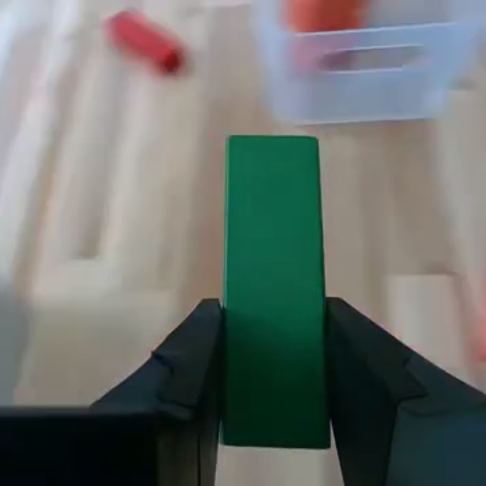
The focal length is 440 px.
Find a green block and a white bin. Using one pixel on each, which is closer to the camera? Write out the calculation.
Green block: at (276, 411), depth ≈ 8.8 cm
White bin: at (425, 34), depth ≈ 24.0 cm
Depths: 8.8 < 24.0
Answer: green block
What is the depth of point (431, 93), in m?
0.286
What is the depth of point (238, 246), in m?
0.099
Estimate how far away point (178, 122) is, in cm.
32.9
